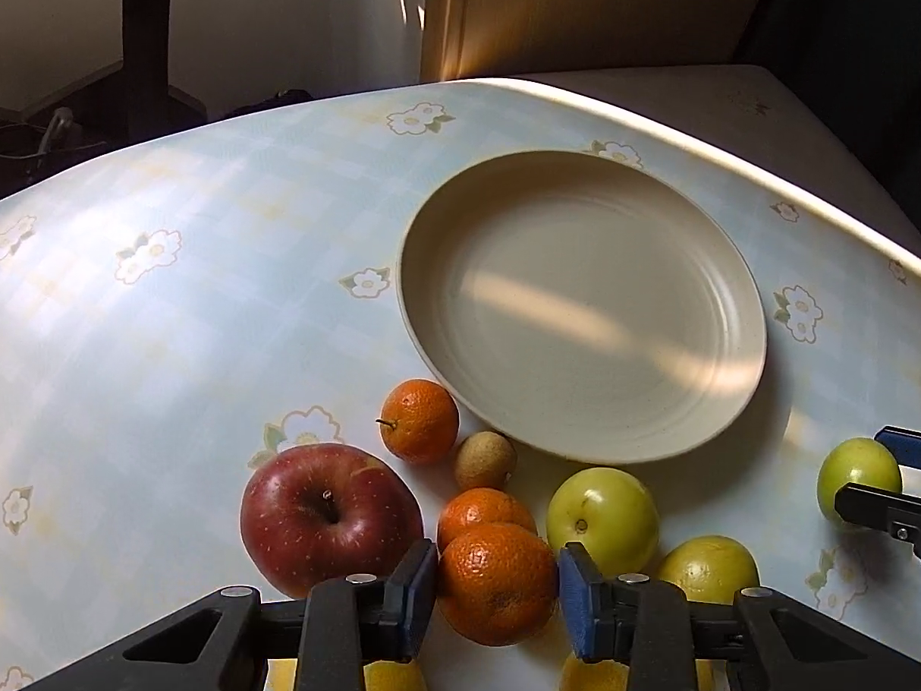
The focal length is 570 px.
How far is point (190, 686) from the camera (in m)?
0.06
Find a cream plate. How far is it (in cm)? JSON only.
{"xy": [587, 310], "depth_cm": 26.9}
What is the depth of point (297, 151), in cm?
30.0
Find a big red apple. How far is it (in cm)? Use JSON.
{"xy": [325, 509], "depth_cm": 16.2}
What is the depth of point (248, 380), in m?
0.23
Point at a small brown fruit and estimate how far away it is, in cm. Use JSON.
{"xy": [486, 458], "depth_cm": 20.7}
